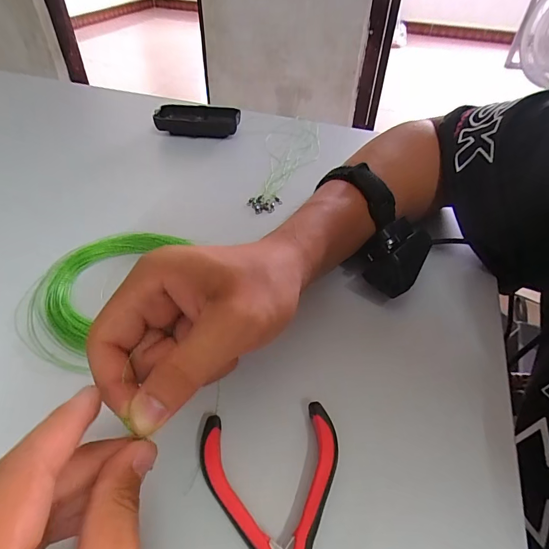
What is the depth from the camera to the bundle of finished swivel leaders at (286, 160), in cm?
46.1
